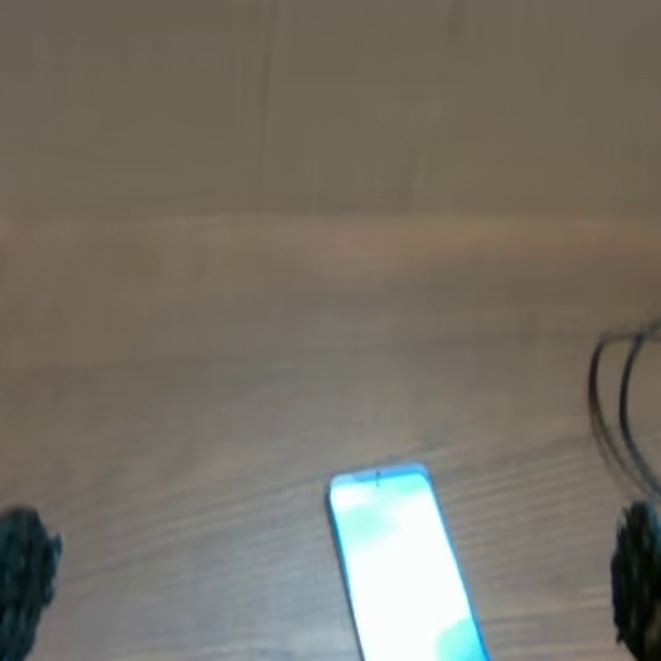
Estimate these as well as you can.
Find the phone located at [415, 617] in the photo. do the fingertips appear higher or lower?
In the photo, the fingertips appear higher than the phone located at [415, 617].
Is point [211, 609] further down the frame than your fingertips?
Yes.
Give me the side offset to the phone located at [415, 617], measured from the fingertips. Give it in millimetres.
47 mm to the right, roughly.
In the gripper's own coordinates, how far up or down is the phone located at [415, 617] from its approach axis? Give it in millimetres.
Go 254 mm down.
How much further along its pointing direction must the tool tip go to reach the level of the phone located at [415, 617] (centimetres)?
Estimated 18.6 cm.
